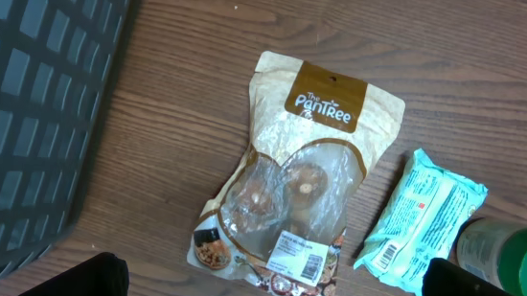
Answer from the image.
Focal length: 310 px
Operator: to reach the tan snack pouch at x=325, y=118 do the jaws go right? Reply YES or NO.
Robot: YES
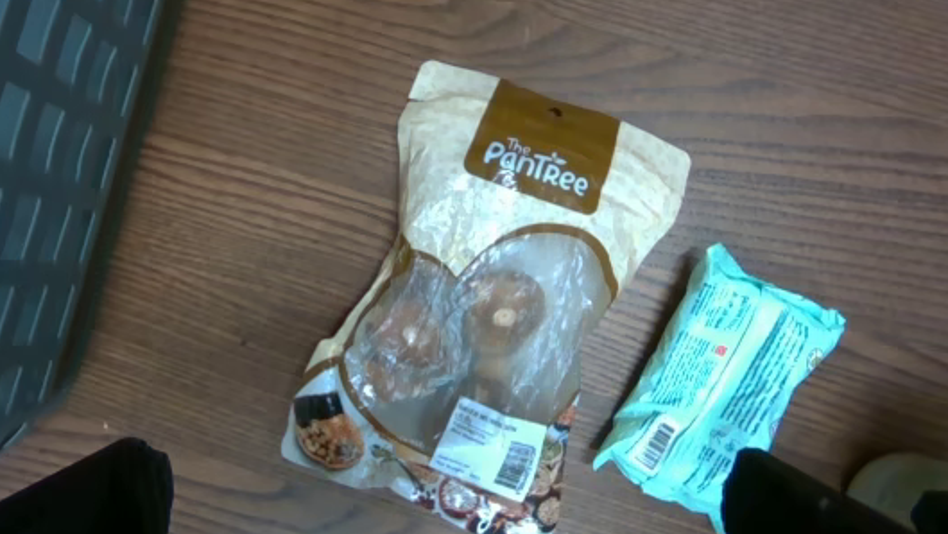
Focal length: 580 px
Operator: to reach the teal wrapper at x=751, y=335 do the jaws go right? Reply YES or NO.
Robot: YES
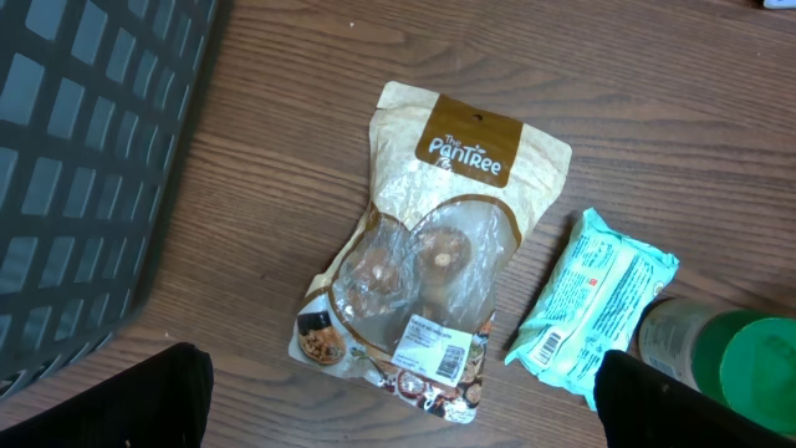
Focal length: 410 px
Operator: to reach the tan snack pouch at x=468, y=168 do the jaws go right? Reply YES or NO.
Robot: YES
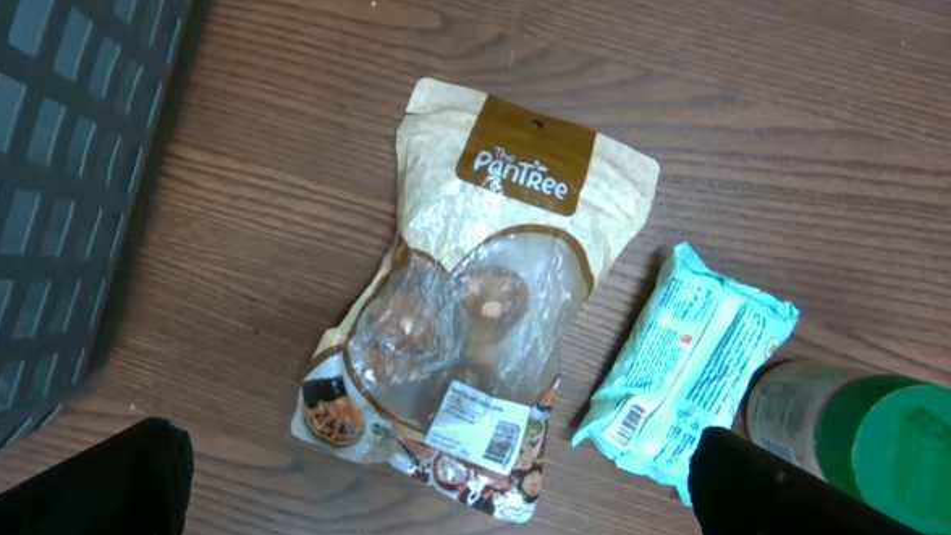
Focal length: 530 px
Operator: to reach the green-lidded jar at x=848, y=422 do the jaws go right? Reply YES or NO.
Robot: YES
